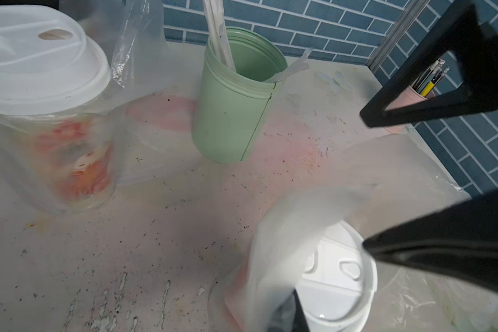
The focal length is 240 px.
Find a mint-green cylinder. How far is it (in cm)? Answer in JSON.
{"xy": [234, 102], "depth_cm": 30.6}
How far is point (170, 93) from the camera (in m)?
0.42
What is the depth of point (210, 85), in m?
0.30
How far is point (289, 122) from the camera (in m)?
0.51
